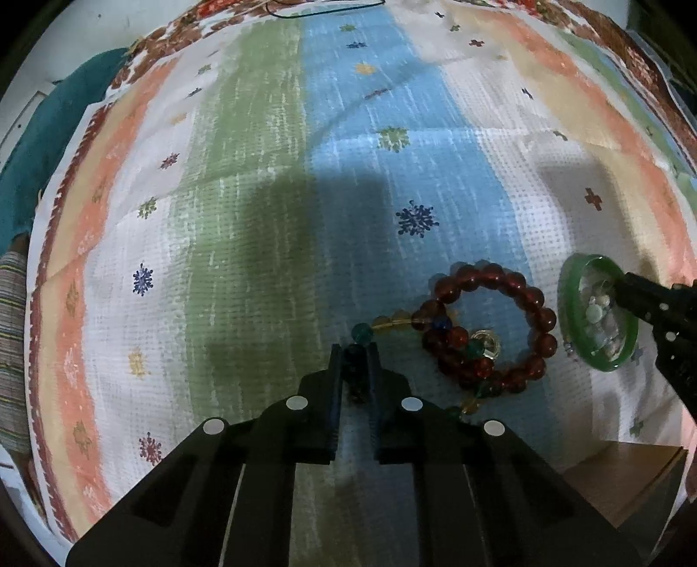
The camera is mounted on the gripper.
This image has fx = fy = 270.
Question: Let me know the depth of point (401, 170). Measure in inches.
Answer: Estimated at 5.8 in.

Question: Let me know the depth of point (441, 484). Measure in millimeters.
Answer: 43 mm or so.

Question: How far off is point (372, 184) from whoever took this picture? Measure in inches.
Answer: I'd estimate 5.7 in.

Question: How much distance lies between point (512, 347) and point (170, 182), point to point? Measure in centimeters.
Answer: roughly 25.9 cm

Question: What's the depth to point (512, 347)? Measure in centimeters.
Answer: Its depth is about 11.6 cm.

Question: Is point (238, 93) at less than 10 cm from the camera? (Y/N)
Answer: N

